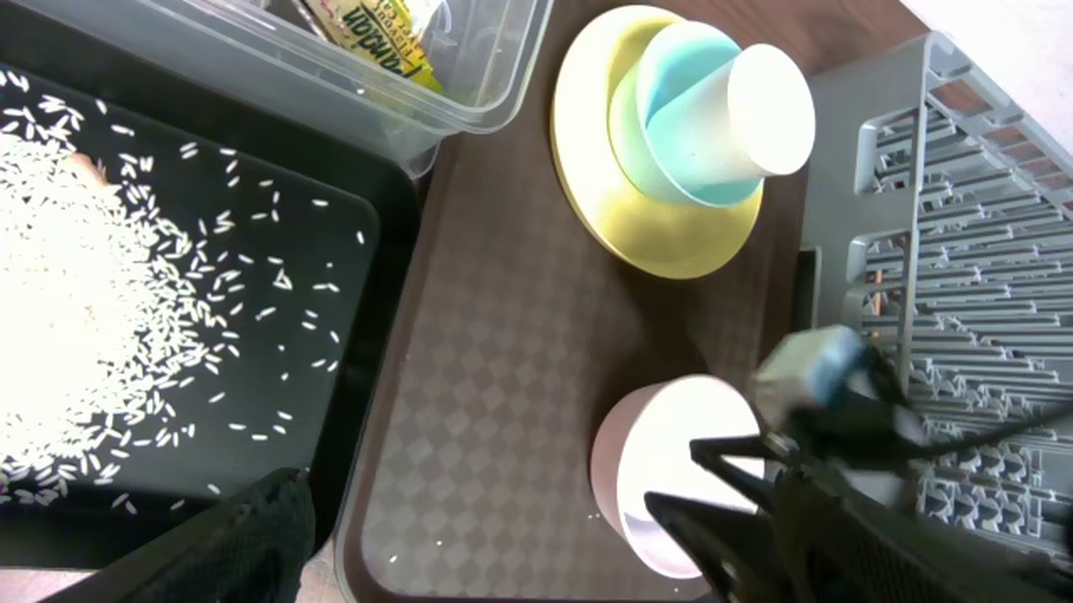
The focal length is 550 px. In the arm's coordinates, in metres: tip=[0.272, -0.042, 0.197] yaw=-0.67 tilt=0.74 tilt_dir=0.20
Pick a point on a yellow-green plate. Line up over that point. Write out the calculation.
Yellow-green plate: at (676, 240)
Spot straight below the gripper: (330, 400)
Error right in the image ≈ 0.226 m
Error up in the image ≈ 0.104 m
Image right, in the arm's axes = (cos(yaw), sin(yaw)) = (cos(-0.67), sin(-0.67)) = (0.784, -0.621)
Image up, in the arm's axes = (-sin(yaw), cos(yaw)) = (0.621, 0.784)
Move = error right × image right + error up × image up = 0.226 × (0.784, -0.621) + 0.104 × (0.621, 0.784) = (0.242, -0.059) m
New position = tip + move = (0.272, -0.042) + (0.242, -0.059) = (0.514, -0.101) m
Distance to move = √(0.242² + (-0.059)²) = 0.249 m
Already lined up (within 0.02 m)? 0.249 ≥ 0.02, so no
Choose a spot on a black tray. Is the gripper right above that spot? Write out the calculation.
Black tray: at (72, 535)
Spot straight below the gripper: (330, 400)
Error right in the image ≈ -0.096 m
Error up in the image ≈ -0.049 m
Image right, in the arm's axes = (cos(yaw), sin(yaw)) = (cos(-0.67), sin(-0.67)) = (0.784, -0.621)
Image up, in the arm's axes = (-sin(yaw), cos(yaw)) = (0.621, 0.784)
Move = error right × image right + error up × image up = -0.096 × (0.784, -0.621) + (-0.049) × (0.621, 0.784) = (-0.106, 0.021) m
New position = tip + move = (0.272, -0.042) + (-0.106, 0.021) = (0.166, -0.021) m
Distance to move = √((-0.106)² + 0.021²) = 0.108 m
Lined up (within 0.02 m)? 0.108 ≥ 0.02, so no
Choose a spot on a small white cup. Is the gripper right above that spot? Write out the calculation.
Small white cup: at (731, 133)
Spot straight below the gripper: (330, 400)
Error right in the image ≈ 0.188 m
Error up in the image ≈ 0.145 m
Image right, in the arm's axes = (cos(yaw), sin(yaw)) = (cos(-0.67), sin(-0.67)) = (0.784, -0.621)
Image up, in the arm's axes = (-sin(yaw), cos(yaw)) = (0.621, 0.784)
Move = error right × image right + error up × image up = 0.188 × (0.784, -0.621) + 0.145 × (0.621, 0.784) = (0.237, -0.003) m
New position = tip + move = (0.272, -0.042) + (0.237, -0.003) = (0.509, -0.045) m
Distance to move = √(0.237² + (-0.003)²) = 0.237 m
Lined up (within 0.02 m)? 0.237 ≥ 0.02, so no
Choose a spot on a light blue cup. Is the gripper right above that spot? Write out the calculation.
Light blue cup: at (691, 49)
Spot straight below the gripper: (330, 400)
Error right in the image ≈ 0.207 m
Error up in the image ≈ 0.223 m
Image right, in the arm's axes = (cos(yaw), sin(yaw)) = (cos(-0.67), sin(-0.67)) = (0.784, -0.621)
Image up, in the arm's axes = (-sin(yaw), cos(yaw)) = (0.621, 0.784)
Move = error right × image right + error up × image up = 0.207 × (0.784, -0.621) + 0.223 × (0.621, 0.784) = (0.301, 0.046) m
New position = tip + move = (0.272, -0.042) + (0.301, 0.046) = (0.573, 0.004) m
Distance to move = √(0.301² + 0.046²) = 0.304 m
Lined up (within 0.02 m)? 0.304 ≥ 0.02, so no
